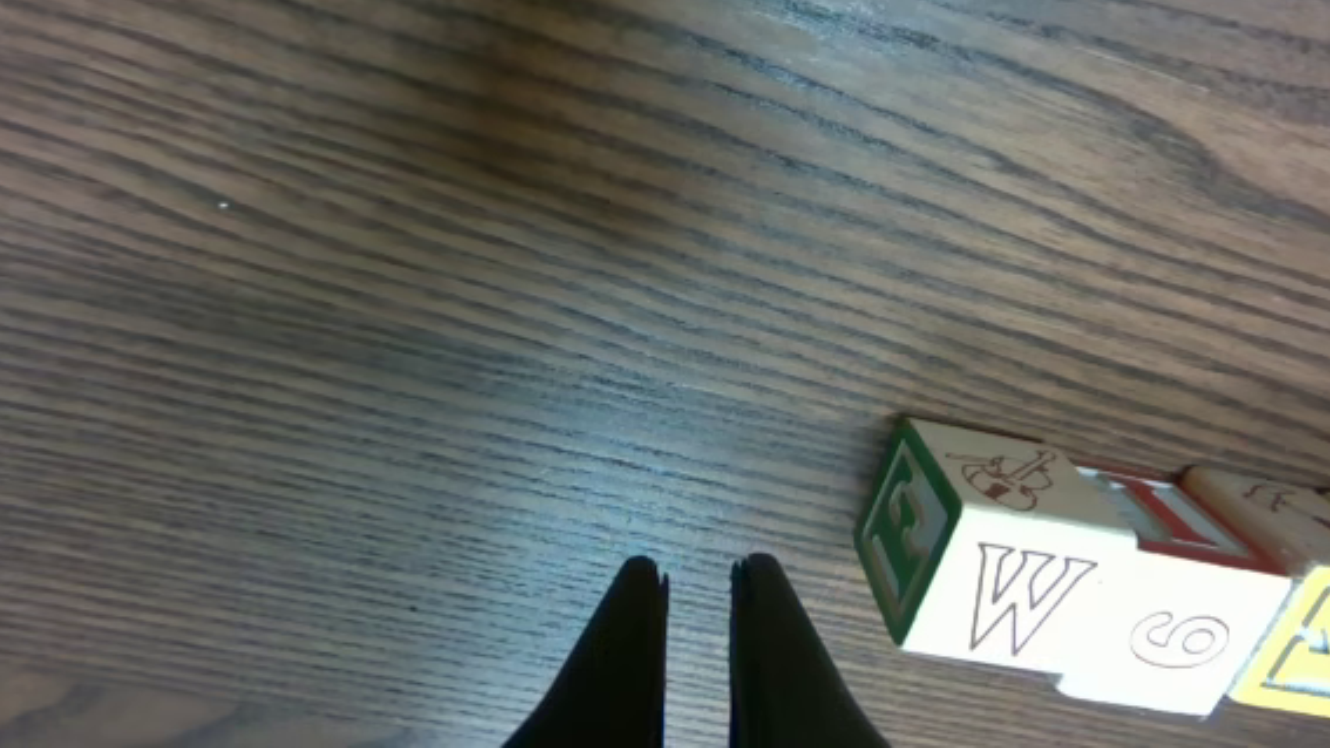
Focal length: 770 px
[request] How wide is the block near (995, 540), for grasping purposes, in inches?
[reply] roughly 1.7 in
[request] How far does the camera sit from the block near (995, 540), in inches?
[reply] roughly 4.5 in
